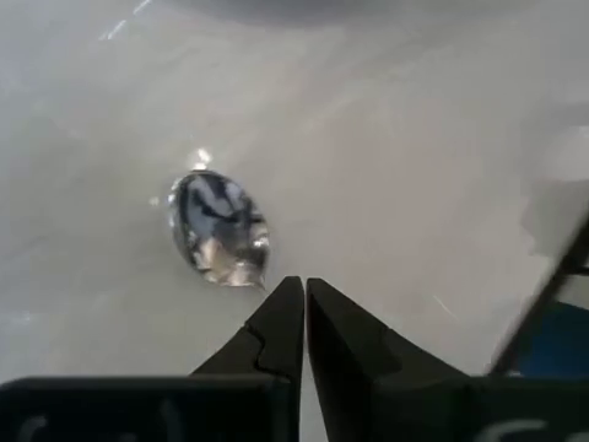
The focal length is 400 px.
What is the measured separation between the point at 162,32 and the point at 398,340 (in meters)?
0.156

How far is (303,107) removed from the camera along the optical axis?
7.70 inches

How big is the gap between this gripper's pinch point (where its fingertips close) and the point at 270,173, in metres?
0.093

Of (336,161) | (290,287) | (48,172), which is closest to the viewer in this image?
(290,287)

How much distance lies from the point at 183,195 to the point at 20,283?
0.072 meters

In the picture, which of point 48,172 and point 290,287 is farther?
point 48,172

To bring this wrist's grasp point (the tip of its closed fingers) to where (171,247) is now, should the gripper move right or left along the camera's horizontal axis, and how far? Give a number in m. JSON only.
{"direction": "left", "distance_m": 0.057}

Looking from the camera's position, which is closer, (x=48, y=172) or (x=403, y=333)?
(x=48, y=172)

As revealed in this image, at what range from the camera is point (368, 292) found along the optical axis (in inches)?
8.71

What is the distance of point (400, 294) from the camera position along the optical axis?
23.1cm

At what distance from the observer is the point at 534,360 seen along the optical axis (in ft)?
0.929

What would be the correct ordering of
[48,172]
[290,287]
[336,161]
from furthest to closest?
[336,161] → [48,172] → [290,287]

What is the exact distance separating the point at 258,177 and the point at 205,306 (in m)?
0.065

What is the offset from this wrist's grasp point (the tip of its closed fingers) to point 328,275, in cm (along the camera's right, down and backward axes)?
(1.4, 0.8, -9.9)

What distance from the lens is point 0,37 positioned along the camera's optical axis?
0.139 metres

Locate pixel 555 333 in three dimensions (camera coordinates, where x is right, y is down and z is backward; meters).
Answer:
(0.184, 0.079, -0.290)

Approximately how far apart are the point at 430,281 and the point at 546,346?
120 millimetres

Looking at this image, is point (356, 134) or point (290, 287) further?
point (356, 134)

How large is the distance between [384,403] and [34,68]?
0.166 metres

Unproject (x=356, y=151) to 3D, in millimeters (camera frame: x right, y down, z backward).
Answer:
(32, -36, -211)

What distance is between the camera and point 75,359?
0.158m

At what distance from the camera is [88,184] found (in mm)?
156

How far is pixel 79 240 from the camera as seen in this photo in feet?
0.511

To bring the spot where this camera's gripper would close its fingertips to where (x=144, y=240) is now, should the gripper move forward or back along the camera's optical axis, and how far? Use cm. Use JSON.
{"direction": "forward", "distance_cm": 5.7}

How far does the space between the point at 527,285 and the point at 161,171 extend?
247mm

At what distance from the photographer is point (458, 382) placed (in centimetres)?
3.7

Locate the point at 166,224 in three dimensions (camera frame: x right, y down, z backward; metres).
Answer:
(-0.056, 0.001, -0.171)
